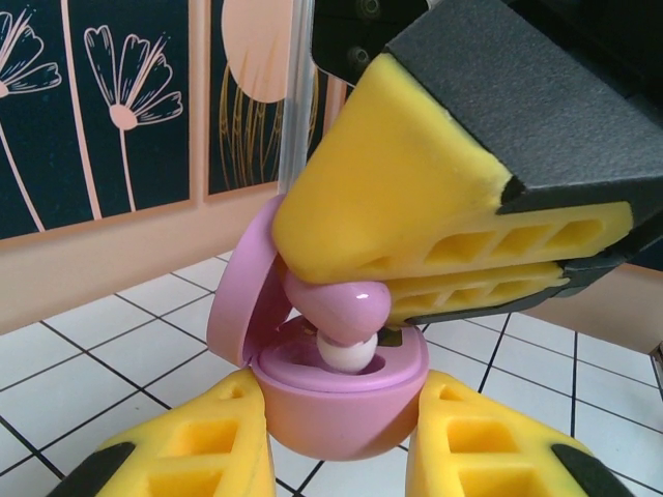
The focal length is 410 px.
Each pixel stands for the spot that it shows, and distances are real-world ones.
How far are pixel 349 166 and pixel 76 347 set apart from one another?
1.700 feet

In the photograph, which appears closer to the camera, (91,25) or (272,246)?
(272,246)

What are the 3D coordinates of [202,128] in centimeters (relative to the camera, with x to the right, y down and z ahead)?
(-20.9, -20.1, 67.3)

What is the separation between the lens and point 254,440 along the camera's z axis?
6.5 cm

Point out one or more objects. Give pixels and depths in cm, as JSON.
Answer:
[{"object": "lid", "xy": [243, 300], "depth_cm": 7.8}, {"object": "round pink charging case", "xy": [343, 414], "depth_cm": 7.5}, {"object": "pink earbud", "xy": [337, 307], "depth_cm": 7.2}]

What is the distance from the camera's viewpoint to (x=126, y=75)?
53.6cm

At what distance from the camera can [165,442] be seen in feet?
0.21

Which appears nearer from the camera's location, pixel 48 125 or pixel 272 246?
pixel 272 246

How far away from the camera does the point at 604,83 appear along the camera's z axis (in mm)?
69

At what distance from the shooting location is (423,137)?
63mm

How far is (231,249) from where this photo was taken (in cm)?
82.0

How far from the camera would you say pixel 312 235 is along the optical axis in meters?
0.07

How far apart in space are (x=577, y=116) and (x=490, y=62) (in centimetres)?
1.7

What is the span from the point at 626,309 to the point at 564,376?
234 millimetres

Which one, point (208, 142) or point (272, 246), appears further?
point (208, 142)

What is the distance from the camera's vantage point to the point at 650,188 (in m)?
0.06

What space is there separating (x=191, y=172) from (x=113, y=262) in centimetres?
18.9

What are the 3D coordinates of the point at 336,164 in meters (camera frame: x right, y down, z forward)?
(0.001, -0.015, 0.070)
